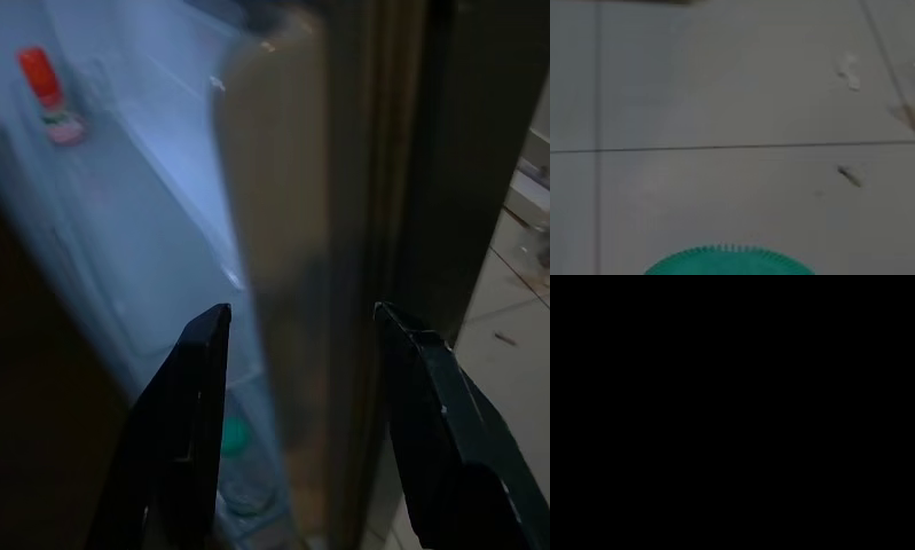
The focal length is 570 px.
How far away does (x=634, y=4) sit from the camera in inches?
41.50

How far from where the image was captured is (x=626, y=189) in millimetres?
814

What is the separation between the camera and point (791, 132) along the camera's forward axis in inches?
35.96

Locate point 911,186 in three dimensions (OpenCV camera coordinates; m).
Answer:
(0.269, 0.076, 0.883)

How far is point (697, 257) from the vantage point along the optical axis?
7.9 cm

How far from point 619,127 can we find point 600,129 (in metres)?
0.03

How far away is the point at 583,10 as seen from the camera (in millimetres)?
1032

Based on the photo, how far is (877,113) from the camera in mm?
957

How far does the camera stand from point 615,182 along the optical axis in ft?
2.68

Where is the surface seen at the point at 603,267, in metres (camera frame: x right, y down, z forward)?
(-0.172, 0.172, 0.732)

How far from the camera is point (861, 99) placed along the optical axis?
3.184 ft

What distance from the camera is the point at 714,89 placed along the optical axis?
948 millimetres

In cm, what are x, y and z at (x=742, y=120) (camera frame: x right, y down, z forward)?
(1.6, -2.6, 91.5)
